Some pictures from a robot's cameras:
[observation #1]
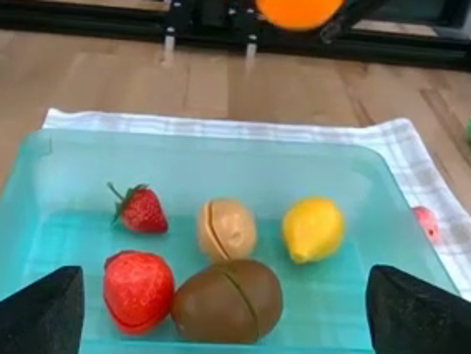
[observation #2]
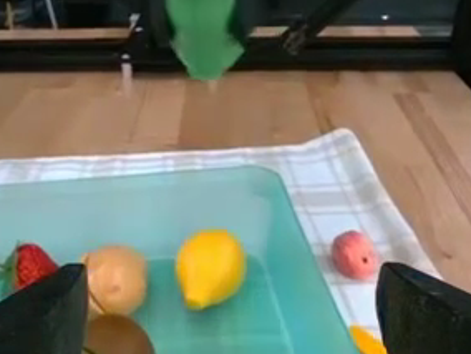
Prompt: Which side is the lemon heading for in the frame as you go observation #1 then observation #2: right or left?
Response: Left.

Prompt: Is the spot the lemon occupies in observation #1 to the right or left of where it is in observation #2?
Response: Right.

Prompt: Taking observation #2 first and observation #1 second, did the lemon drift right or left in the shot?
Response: Right.

